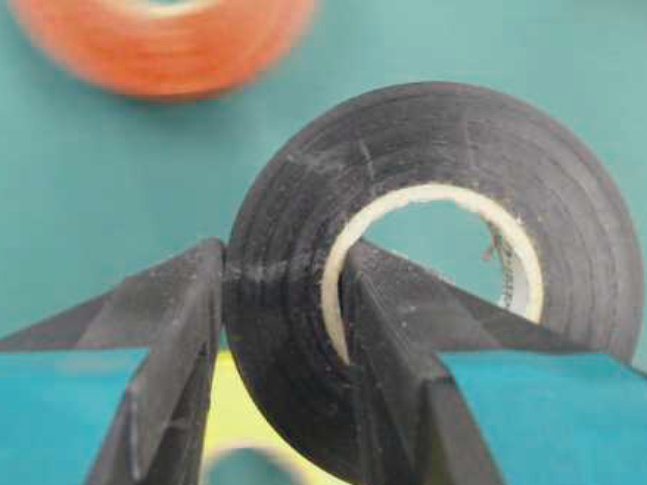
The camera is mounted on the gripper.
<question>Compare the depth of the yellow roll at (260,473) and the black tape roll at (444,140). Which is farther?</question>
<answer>yellow roll</answer>
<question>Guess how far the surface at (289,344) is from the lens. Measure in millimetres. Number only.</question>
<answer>140</answer>
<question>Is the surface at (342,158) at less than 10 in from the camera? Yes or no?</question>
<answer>yes</answer>
